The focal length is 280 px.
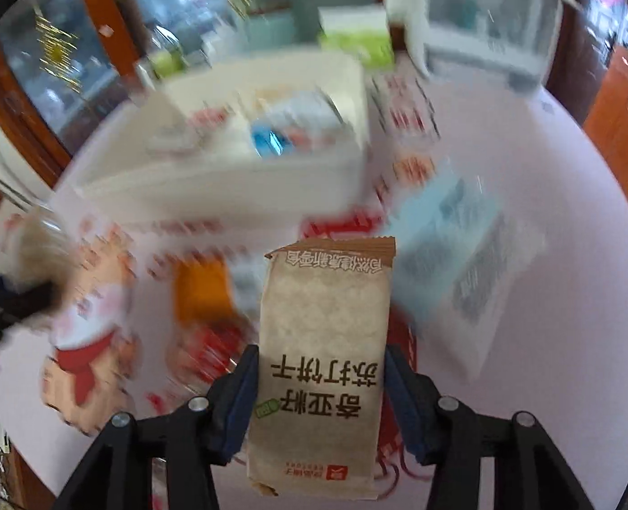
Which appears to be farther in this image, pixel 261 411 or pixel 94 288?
pixel 94 288

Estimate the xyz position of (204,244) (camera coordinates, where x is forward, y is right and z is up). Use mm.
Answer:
(256, -108, 12)

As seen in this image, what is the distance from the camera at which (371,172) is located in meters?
0.275

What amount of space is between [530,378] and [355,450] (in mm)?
166

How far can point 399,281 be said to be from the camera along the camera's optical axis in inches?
7.18

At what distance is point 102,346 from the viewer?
0.705ft

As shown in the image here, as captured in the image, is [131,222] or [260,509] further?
[131,222]

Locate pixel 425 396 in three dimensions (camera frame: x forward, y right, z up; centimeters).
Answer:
(7.7, 3.7, -4.6)

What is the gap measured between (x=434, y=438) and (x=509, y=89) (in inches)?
22.09

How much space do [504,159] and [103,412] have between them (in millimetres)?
532

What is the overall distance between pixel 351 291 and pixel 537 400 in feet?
0.614

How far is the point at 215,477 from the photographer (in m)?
0.147

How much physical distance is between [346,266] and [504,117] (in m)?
0.414

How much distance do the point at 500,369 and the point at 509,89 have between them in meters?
0.486

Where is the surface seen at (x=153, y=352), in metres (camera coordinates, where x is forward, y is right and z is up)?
(0.206, -0.146, -0.084)

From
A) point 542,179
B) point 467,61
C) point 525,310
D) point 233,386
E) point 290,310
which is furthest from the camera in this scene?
point 467,61

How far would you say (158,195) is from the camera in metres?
0.233

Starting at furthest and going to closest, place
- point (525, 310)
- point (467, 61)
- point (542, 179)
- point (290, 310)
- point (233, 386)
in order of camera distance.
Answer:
point (467, 61) > point (542, 179) > point (525, 310) > point (290, 310) > point (233, 386)

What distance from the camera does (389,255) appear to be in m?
0.126

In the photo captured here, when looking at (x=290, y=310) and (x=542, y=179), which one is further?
(x=542, y=179)

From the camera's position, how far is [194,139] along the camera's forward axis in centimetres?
29.4

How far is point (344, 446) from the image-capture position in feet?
0.308

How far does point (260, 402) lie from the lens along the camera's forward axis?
0.338ft
